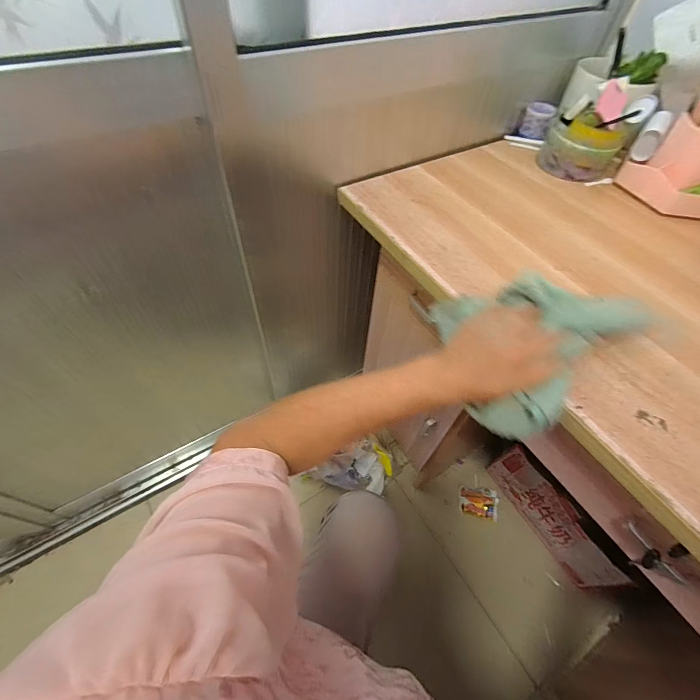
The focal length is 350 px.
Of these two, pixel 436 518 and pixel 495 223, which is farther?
pixel 436 518

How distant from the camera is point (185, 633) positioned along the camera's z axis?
170 millimetres

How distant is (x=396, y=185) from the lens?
582 mm

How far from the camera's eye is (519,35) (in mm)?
581

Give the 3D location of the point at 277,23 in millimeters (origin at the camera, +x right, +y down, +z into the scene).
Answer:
(-81, -361, 392)

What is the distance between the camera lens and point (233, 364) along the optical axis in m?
0.813

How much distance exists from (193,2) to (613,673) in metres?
1.302

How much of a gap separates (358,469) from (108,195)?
82.4 centimetres

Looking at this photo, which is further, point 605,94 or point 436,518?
point 436,518

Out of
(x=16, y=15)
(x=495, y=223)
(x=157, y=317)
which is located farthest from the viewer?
(x=157, y=317)

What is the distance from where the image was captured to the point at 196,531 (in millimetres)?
238

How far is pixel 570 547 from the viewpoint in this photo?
836 mm

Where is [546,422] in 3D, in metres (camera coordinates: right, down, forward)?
(0.193, 0.072, 0.348)

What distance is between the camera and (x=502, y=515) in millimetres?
951

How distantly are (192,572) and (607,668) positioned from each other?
1.028 meters

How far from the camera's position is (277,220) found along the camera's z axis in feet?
1.864

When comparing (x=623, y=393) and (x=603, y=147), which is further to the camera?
(x=603, y=147)

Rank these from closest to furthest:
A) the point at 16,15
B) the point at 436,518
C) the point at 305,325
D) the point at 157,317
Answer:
the point at 16,15 → the point at 157,317 → the point at 305,325 → the point at 436,518

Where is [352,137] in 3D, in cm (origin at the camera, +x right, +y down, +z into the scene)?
(0.3, -32.2, 53.8)

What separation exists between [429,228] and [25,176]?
1.679 ft

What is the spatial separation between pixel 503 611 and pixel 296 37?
1.159 metres

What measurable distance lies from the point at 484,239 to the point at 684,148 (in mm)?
352

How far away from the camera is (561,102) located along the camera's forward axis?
2.215 feet
